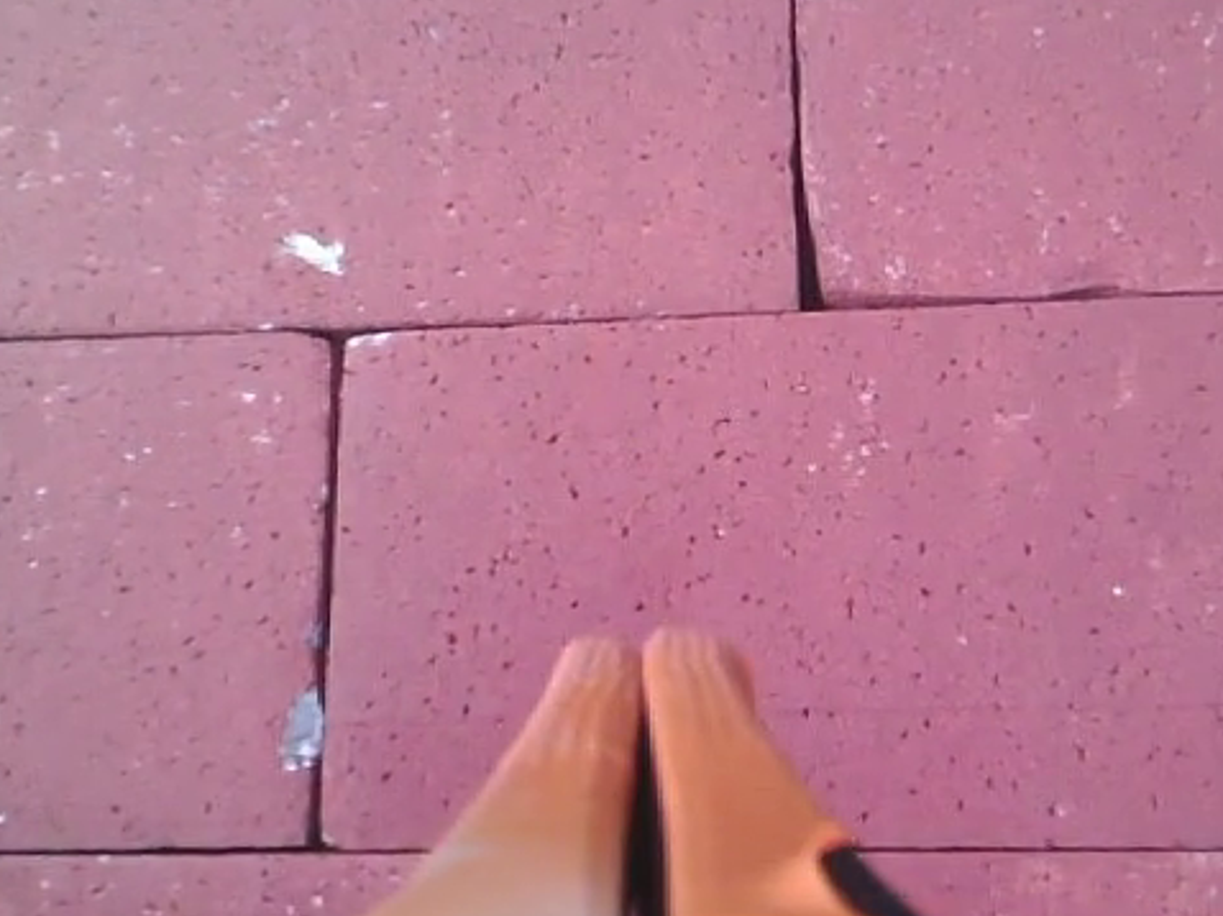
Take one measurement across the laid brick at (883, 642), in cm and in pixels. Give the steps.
Actual size ≈ 11.7 cm
Edges: (883, 313), (883, 843)
Size in the image = 843 - 313 = 530 px
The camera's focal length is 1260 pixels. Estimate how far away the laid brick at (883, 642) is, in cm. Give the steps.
Distance from the camera = focal length × actual size / size in the image = 1260 × 11.7 / 530 = 27.8 cm
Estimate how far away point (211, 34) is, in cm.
33.5
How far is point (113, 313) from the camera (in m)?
0.317
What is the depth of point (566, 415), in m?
0.297
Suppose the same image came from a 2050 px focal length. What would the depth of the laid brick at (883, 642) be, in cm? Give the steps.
Distance from the camera = focal length × actual size / size in the image = 2050 × 11.7 / 530 = 45.3 cm
